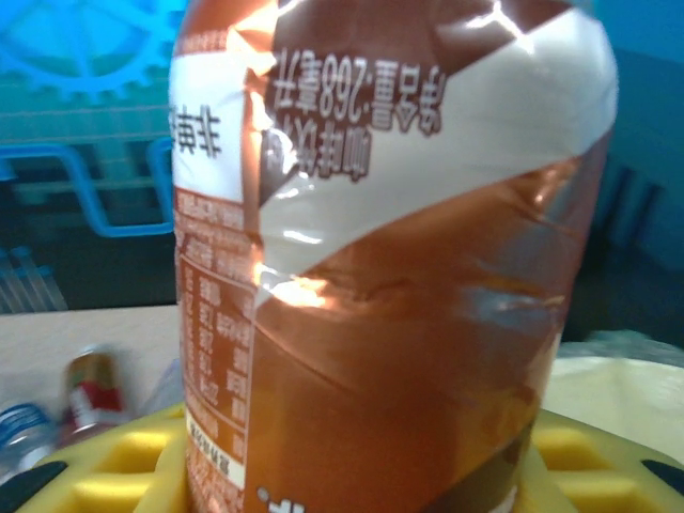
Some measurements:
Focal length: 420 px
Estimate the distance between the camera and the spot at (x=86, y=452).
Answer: 66 mm
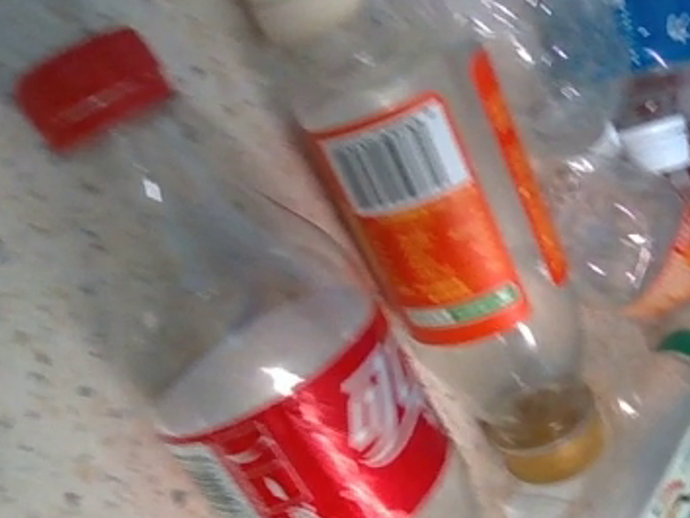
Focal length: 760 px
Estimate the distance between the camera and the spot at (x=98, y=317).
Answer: 203 mm
